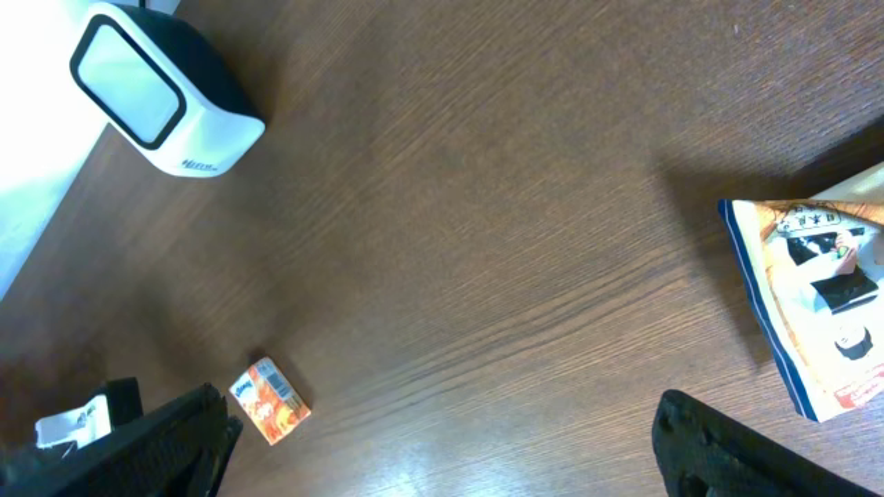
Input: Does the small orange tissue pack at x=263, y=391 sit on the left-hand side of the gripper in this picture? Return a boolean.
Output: true
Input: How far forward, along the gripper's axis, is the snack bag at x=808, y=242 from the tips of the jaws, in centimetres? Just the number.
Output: 12
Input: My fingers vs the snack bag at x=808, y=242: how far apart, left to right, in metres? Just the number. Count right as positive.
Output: 0.18
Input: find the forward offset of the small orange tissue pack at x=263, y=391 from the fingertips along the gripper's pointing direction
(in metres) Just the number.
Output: 0.28
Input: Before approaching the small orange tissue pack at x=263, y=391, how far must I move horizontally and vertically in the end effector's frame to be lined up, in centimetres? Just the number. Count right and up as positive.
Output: -18, -25
